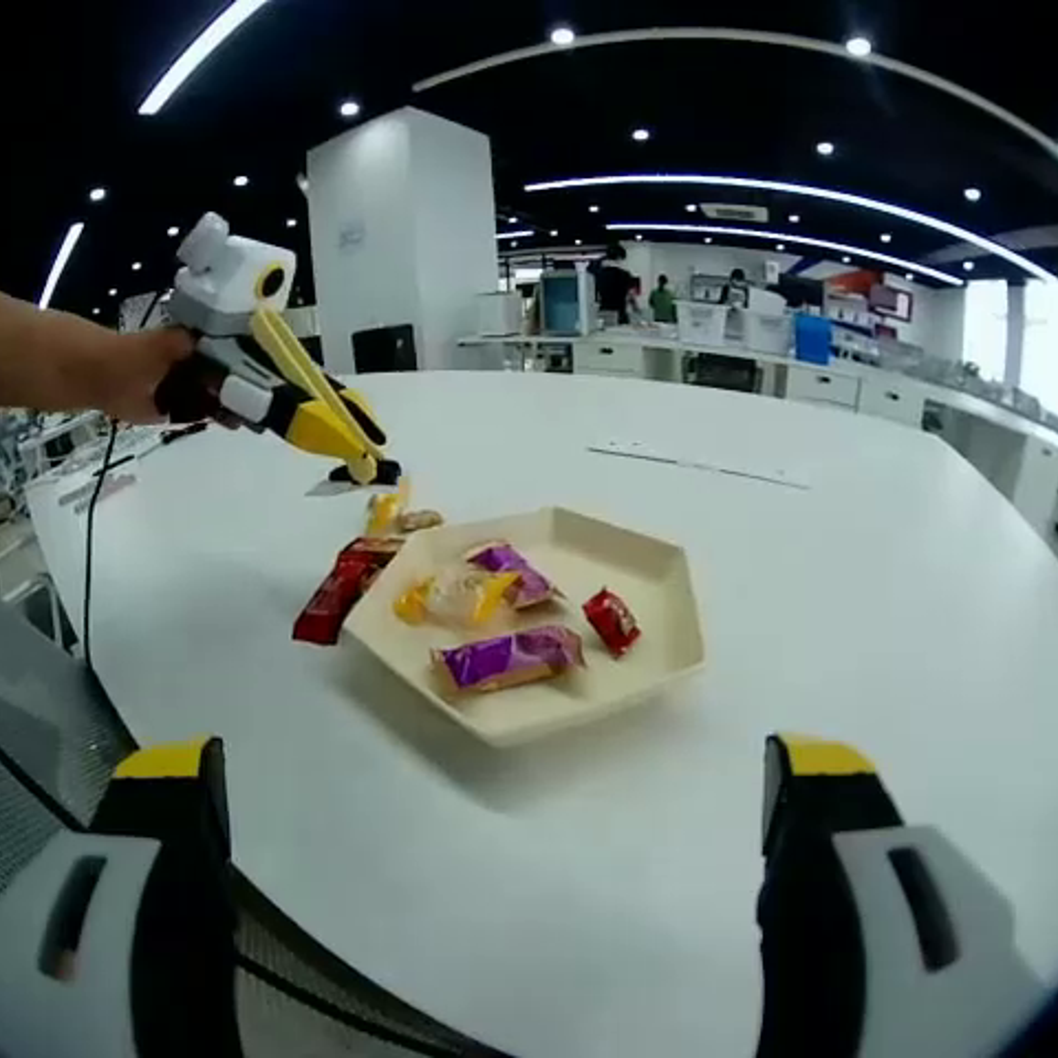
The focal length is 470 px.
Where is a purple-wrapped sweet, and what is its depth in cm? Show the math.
Position in the image: (532, 655)
Edges: (445, 675), (581, 645)
Size in the image = √((581 − 445)² + (675 − 645)²) = 139 px
True size ≈ 7.4 cm
Depth = focal length × true size ÷ size in the image = 470 × 7.4 ÷ 139 = 25.0 cm
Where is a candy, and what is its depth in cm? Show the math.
Position in the image: (605, 611)
Edges: (594, 596), (631, 645)
Size in the image = √((631 − 594)² + (645 − 596)²) = 61 px
True size ≈ 3.6 cm
Depth = focal length × true size ÷ size in the image = 470 × 3.6 ÷ 61 = 27.7 cm
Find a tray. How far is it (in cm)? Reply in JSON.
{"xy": [585, 552], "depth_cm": 35.1}
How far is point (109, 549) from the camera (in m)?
0.436
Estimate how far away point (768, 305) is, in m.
1.924
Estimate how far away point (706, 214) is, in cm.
464.7
